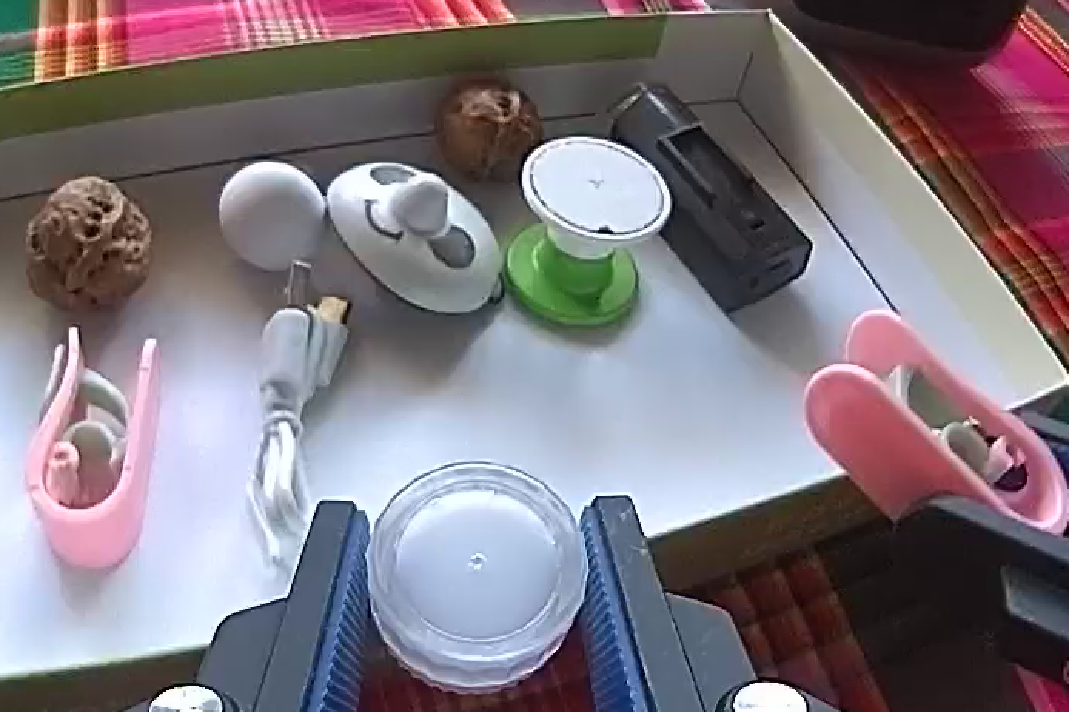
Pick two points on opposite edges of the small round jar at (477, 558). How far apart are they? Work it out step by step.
Actual size ≈ 2.9 cm
Edge pixels: (472, 463), (485, 692)
Apparent size = √((485 - 472)² + (692 - 463)²) = 229 px
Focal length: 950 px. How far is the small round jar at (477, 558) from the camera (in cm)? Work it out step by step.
Distance = focal length · actual size / apparent size = 950 · 2.9 / 229 = 12.0 cm
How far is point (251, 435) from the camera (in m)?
0.194
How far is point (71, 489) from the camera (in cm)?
16.9
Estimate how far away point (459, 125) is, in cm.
23.6
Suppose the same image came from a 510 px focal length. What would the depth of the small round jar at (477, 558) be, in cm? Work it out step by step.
Distance = focal length · actual size / apparent size = 510 · 2.9 / 229 = 6.5 cm
